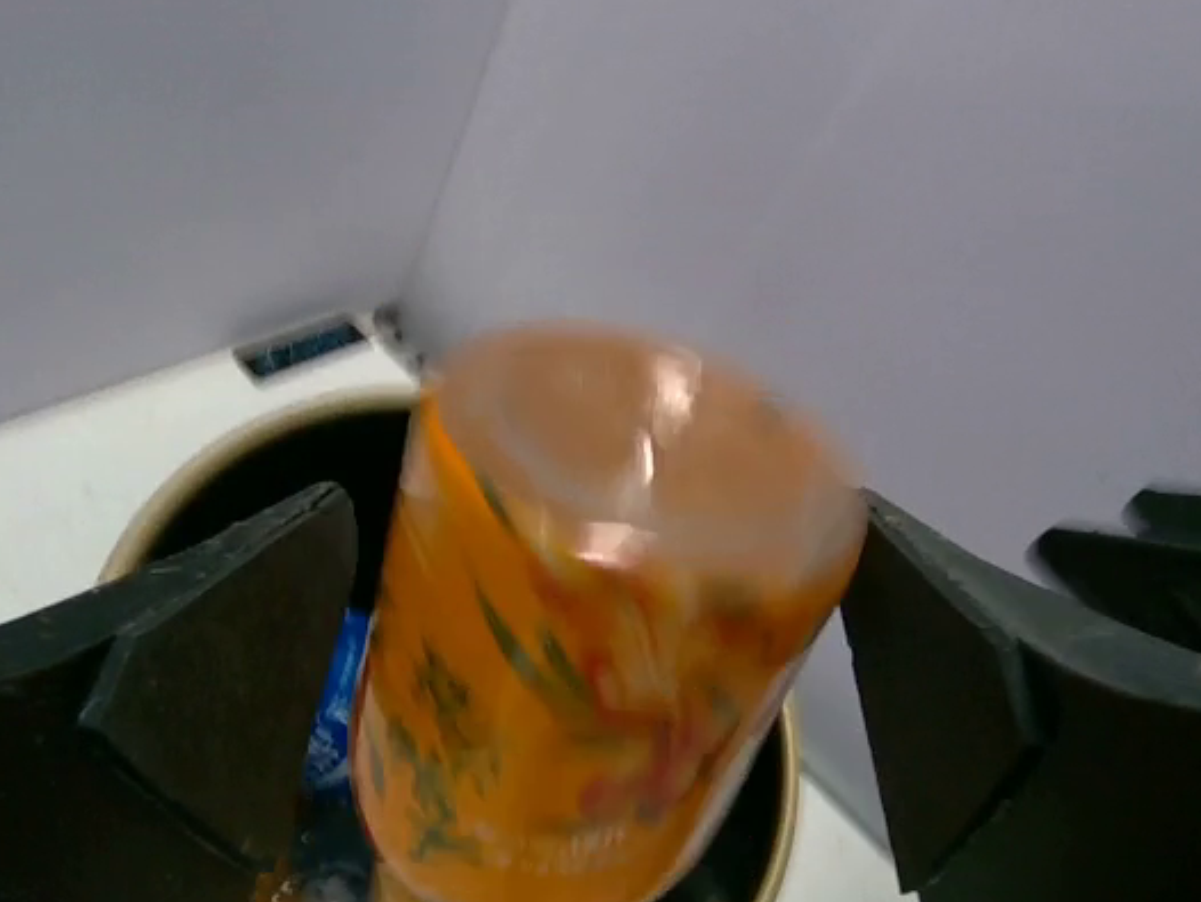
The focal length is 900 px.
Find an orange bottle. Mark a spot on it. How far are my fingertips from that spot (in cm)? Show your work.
Where the fingertips would meet: pixel (589, 507), depth ≈ 14.9 cm
Orange bottle: pixel (622, 556), depth ≈ 10.0 cm
Ahead = object depth - fingertip depth = 10.0 - 14.9 = -4.9 cm
Right of the fingertips ≈ 0.5 cm
Down from the fingertips ≈ 0.0 cm
Total distance = sqrt(ahead^2 + right^2 + down^2) = sqrt((-4.9)^2 + 0.5^2 + 0.0^2) = 4.9 cm
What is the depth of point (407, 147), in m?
0.660
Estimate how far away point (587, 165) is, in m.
0.633
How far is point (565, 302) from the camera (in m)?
0.694
